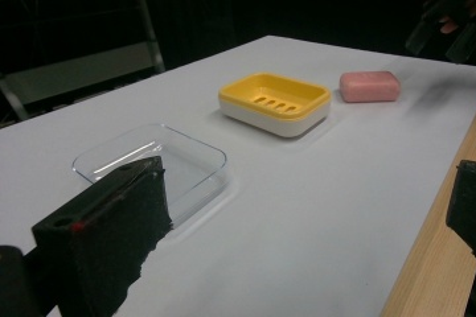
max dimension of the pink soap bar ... 8 centimeters
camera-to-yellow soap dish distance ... 33 centimeters
